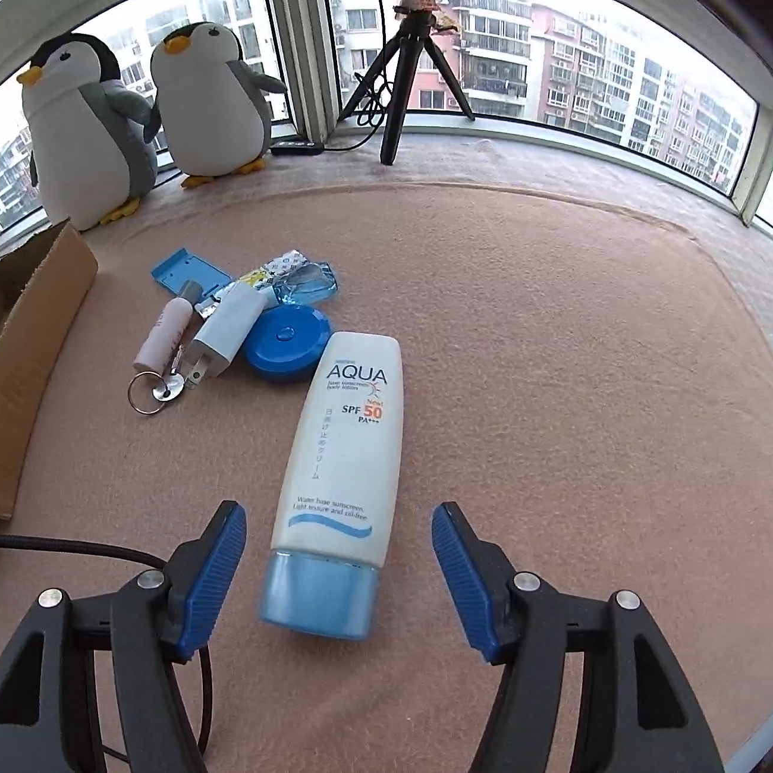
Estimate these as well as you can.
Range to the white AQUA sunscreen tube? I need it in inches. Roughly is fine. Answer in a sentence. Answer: Measured from the camera, the white AQUA sunscreen tube is 5 in away.
